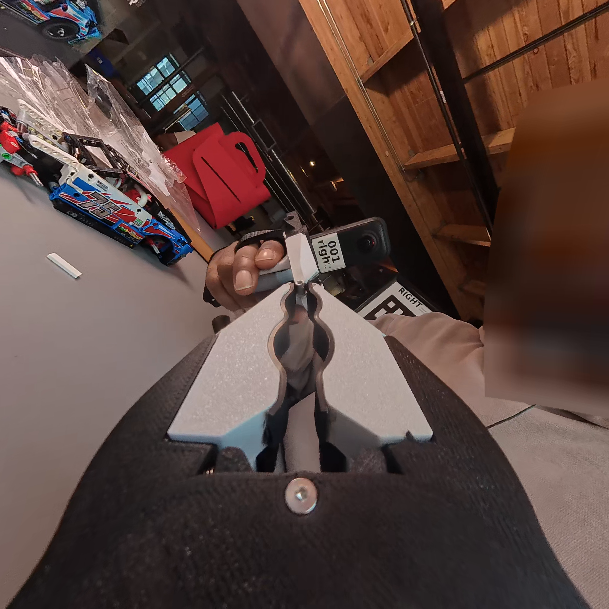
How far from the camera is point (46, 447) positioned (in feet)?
0.41

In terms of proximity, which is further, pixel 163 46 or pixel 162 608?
pixel 163 46

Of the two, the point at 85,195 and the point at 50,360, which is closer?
the point at 50,360

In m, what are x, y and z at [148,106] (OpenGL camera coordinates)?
(-2.468, 3.115, -4.331)

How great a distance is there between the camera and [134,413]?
0.221 ft

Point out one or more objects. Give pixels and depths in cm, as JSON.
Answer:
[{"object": "red bag", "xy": [221, 176], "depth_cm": 96.2}]

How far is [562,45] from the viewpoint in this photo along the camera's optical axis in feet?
6.75

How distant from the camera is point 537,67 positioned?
7.412ft

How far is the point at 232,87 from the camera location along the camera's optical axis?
15.164 feet

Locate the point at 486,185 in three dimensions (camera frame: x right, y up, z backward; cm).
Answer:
(193.2, 126.7, -293.9)

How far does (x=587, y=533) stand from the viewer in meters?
0.18

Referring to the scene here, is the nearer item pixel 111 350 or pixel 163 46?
pixel 111 350

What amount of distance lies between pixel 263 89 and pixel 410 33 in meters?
2.64

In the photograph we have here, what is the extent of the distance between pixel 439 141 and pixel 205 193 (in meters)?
3.73

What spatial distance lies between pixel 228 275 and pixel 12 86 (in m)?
0.44

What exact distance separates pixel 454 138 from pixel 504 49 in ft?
2.19

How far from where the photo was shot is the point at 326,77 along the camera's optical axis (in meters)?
3.71

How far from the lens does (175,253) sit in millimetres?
423
